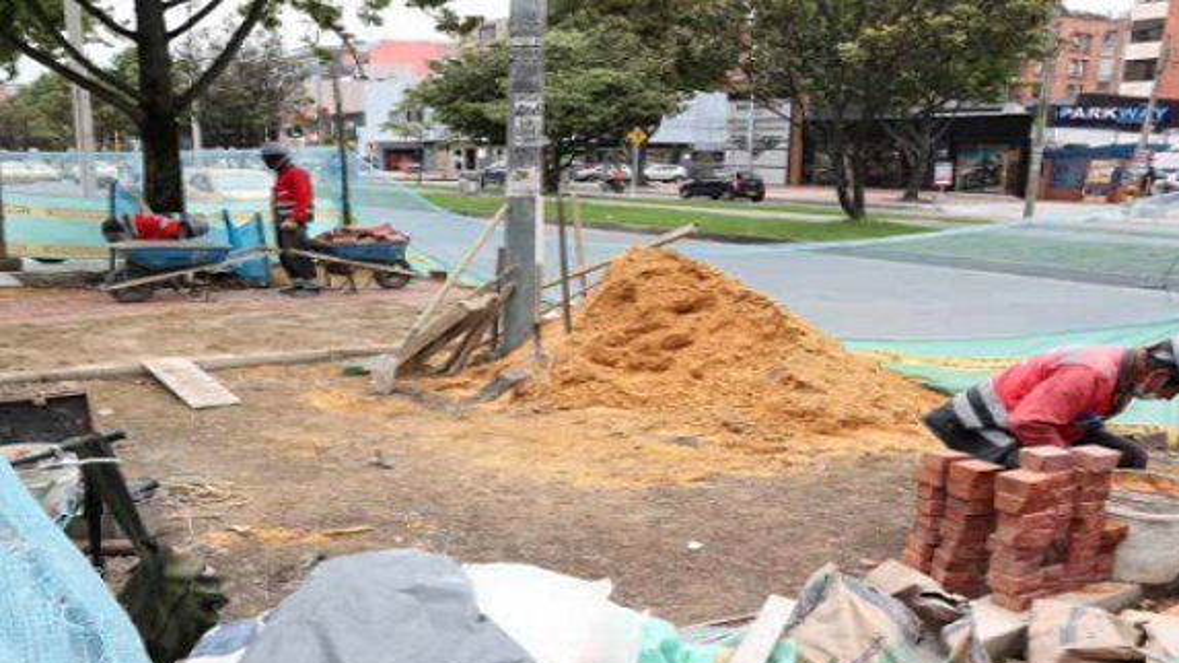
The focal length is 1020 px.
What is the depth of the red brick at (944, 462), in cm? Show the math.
Opposite edges: (920, 458), (969, 458)
Physical size: about 20.5 cm
Apparent size = 969 - 920 = 49 px
Distance = focal length * physical size / apparent size = 1020 * 20.5 / 49 = 426.7 cm
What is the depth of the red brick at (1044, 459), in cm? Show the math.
Opposite edges: (1017, 459), (1070, 459)
Physical size: about 20.6 cm
Apparent size = 1070 - 1017 = 53 px
Distance = focal length * physical size / apparent size = 1020 * 20.6 / 53 = 396.5 cm
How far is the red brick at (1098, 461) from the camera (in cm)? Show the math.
Opposite edges: (1070, 457), (1120, 457)
Physical size: about 19.7 cm
Apparent size = 1120 - 1070 = 50 px
Distance = focal length * physical size / apparent size = 1020 * 19.7 / 50 = 401.9 cm
